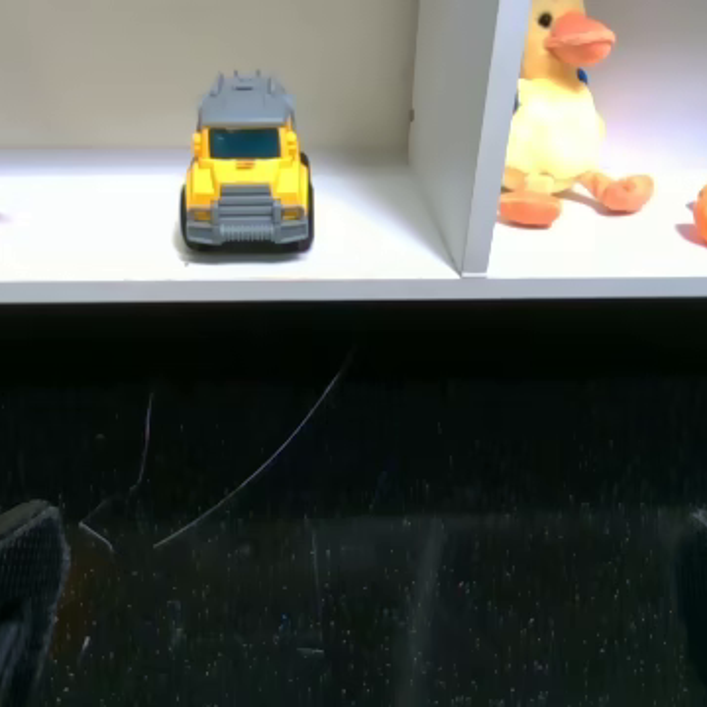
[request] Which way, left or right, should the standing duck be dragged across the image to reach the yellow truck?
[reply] left
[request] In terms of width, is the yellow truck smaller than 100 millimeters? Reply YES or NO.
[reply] YES.
